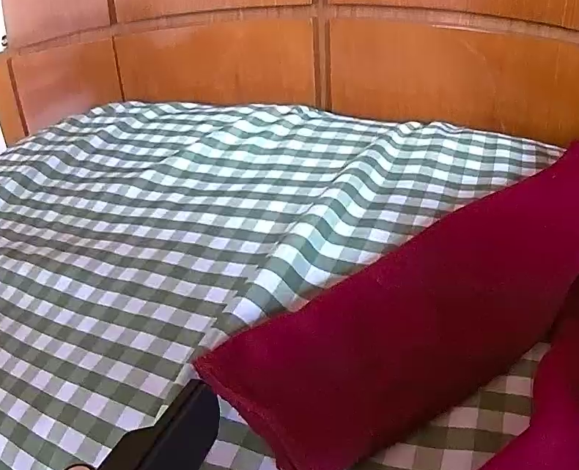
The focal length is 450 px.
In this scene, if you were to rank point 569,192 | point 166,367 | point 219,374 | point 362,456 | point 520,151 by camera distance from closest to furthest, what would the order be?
point 362,456
point 219,374
point 166,367
point 569,192
point 520,151

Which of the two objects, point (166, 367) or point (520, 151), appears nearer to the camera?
point (166, 367)

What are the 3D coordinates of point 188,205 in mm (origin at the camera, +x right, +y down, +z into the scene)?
(-94, -27, 409)

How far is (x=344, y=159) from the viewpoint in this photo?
0.45 meters

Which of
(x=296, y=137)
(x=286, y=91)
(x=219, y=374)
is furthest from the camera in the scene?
(x=286, y=91)

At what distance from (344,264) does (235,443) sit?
149 millimetres

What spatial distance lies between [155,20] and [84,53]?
7.41 inches

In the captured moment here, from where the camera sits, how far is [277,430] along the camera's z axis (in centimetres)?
19.1

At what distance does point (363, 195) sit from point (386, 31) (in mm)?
270

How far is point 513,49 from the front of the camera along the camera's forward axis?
0.46 metres

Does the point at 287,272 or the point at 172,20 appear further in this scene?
the point at 172,20

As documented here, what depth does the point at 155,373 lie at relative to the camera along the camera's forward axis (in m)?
0.25

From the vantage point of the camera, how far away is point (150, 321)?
285 millimetres

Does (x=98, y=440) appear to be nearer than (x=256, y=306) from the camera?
Yes

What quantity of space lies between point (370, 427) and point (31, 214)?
41.6cm

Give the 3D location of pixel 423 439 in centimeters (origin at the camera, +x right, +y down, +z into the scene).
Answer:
(6.1, 9.9, 19.4)

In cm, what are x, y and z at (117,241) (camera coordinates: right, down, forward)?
(-15.0, 0.4, 37.2)

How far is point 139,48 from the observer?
68.3 cm

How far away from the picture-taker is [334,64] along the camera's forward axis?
1.885ft

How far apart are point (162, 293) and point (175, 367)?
73 mm

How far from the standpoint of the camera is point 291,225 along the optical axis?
359 millimetres

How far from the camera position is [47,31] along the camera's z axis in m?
0.74

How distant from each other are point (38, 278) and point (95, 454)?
192mm
